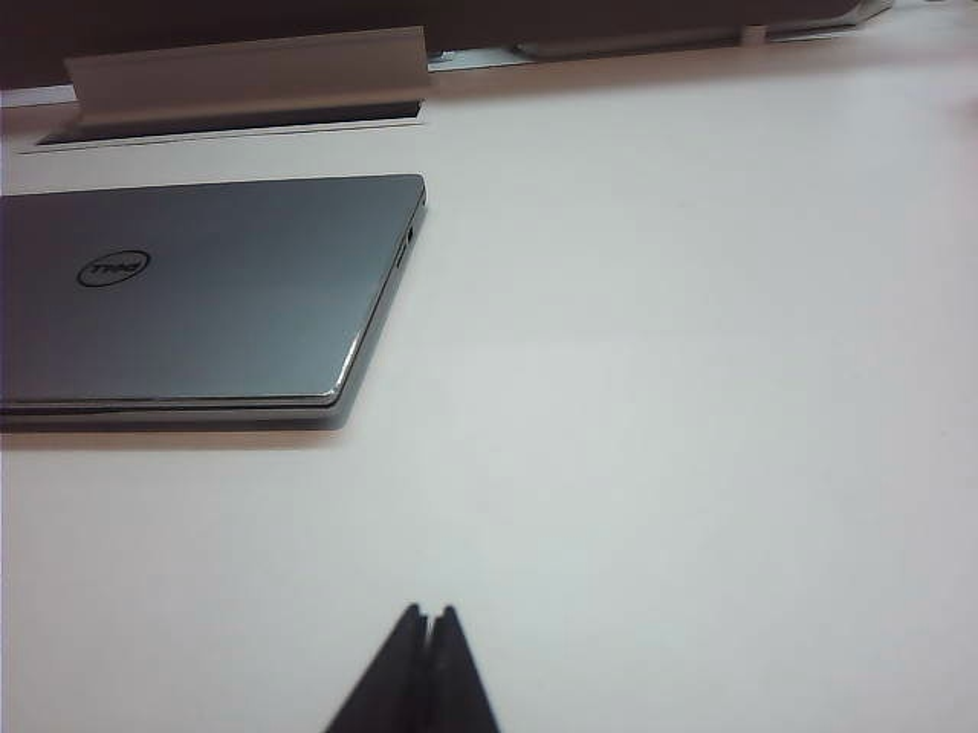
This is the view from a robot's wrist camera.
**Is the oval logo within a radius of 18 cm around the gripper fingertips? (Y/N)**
N

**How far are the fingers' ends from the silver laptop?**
Close to 30.5 cm.

